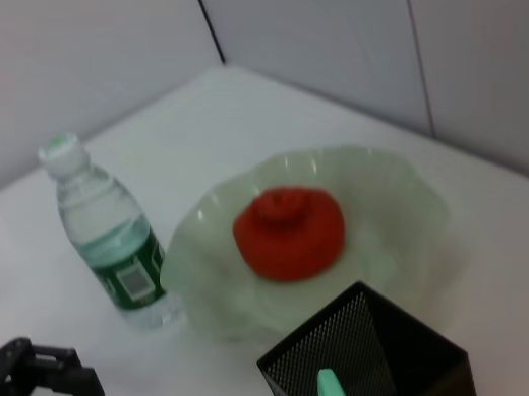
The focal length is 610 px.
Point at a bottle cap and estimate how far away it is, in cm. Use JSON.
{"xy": [64, 155], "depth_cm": 43.4}
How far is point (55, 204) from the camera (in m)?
0.76
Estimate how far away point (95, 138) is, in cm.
86.9
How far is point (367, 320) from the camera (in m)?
0.34
